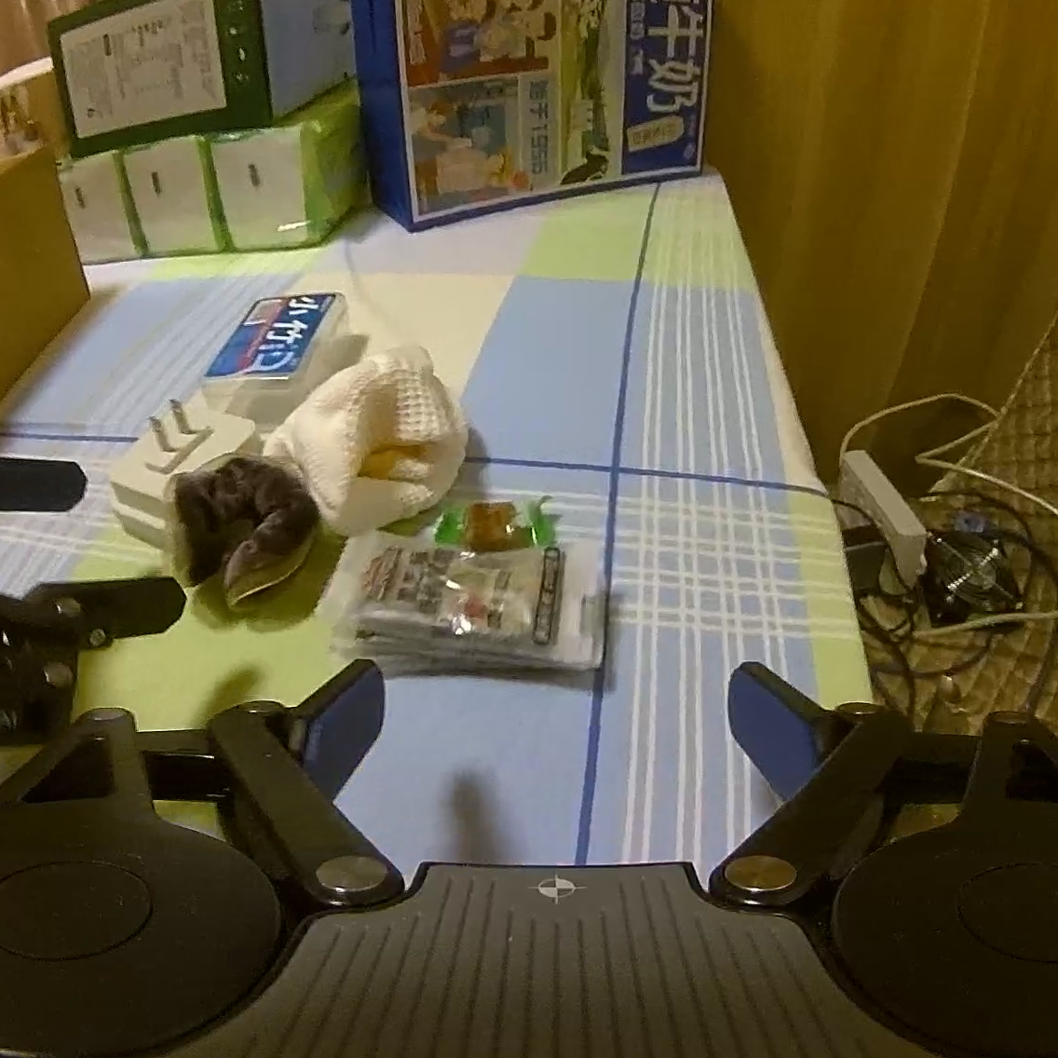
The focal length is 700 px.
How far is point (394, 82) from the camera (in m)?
0.393
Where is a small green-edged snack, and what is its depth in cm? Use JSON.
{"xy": [487, 522], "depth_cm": 24.9}
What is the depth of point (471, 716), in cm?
20.7
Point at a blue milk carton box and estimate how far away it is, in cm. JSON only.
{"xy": [522, 61], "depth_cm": 42.3}
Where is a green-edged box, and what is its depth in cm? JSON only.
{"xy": [290, 178], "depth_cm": 41.9}
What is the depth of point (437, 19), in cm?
37.2
